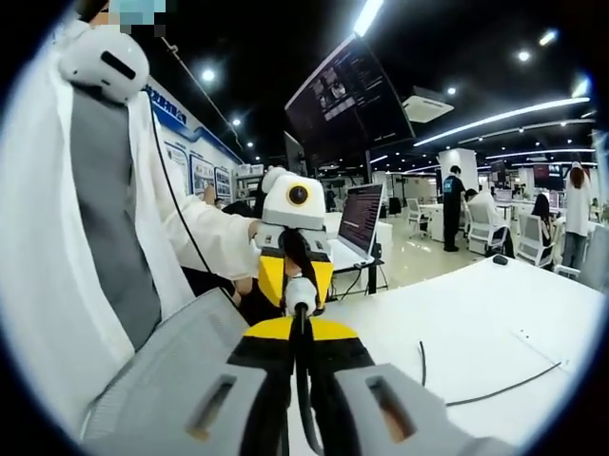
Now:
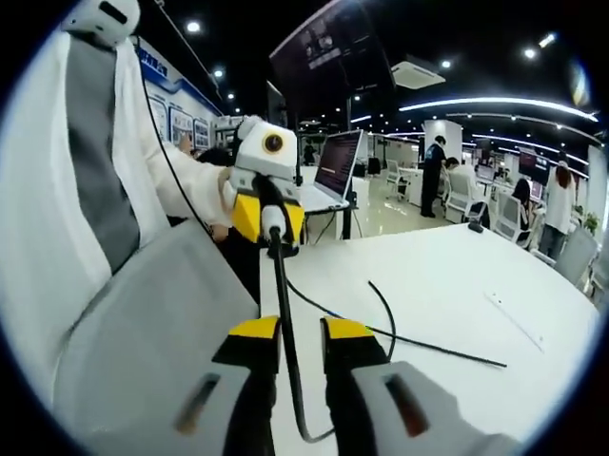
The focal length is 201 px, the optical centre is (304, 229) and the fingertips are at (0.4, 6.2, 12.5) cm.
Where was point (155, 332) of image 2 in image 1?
[180, 400]
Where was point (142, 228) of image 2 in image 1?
[163, 303]
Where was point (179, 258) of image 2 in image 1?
[203, 330]
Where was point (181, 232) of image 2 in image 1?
[204, 303]
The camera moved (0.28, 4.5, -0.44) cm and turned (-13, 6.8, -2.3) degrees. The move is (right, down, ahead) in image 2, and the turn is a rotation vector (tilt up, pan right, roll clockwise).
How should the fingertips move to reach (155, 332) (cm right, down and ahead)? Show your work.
In image 1: (180, 400)
Lens distortion: too large to triangulate
Depth ~ 16.0 cm
Right of the camera ~ -17.2 cm
Down from the camera ~ 12.0 cm
Offset = (right, down, depth) - fingertips = (-17.2, 12.0, 16.0) - (0.4, 6.2, 12.5) = (-17.6, 5.8, 3.5) cm
Would the fingertips close on that exact spot? no
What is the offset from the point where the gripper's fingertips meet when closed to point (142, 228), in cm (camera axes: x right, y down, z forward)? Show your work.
In image 1: (163, 303)
Lens distortion: too large to triangulate
Depth ~ 20.5 cm
Right of the camera ~ -21.9 cm
Down from the camera ~ -0.1 cm
Offset = (right, down, depth) - fingertips = (-21.9, -0.1, 20.5) - (0.4, 6.2, 12.5) = (-22.3, -6.3, 8.0) cm
Would the fingertips close on that exact spot? no
